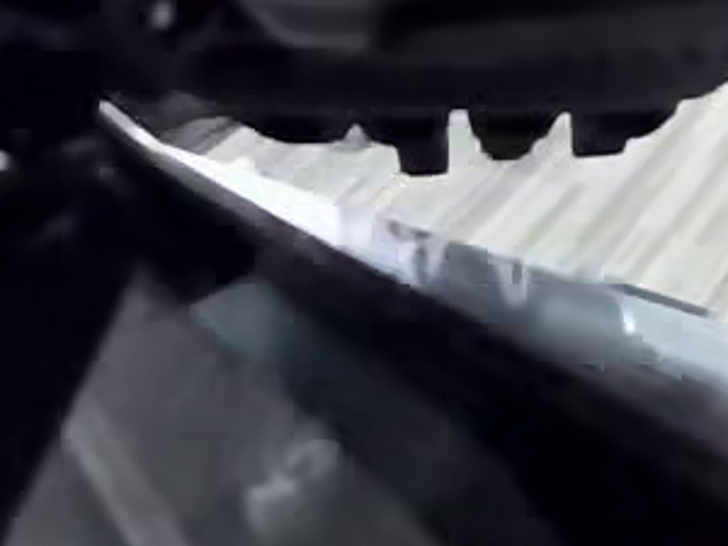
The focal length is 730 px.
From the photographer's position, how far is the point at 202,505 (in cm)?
7.4

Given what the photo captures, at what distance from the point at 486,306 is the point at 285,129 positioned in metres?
0.039

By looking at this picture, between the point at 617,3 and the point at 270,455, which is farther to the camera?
the point at 270,455

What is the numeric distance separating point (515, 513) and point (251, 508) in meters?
0.026

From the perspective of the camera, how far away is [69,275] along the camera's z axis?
0.224 ft

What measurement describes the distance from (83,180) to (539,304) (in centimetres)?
5.1

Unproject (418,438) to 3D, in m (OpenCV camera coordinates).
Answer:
(0.005, 0.015, 0.067)

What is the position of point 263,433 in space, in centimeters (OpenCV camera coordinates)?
(-1.0, 1.6, 7.4)

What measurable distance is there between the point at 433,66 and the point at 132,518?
0.053 m

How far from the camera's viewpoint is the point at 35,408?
0.062 m

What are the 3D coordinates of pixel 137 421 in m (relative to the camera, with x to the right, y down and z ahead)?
(-0.034, 0.022, 0.112)

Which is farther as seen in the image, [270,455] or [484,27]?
[270,455]

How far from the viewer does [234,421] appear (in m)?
0.075

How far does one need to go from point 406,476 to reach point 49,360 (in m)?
0.033

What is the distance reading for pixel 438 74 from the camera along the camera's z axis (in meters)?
0.056

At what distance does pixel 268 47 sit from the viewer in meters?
0.053

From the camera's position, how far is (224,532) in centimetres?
7.3

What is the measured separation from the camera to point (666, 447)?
0.201 ft

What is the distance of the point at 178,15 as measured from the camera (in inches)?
1.99
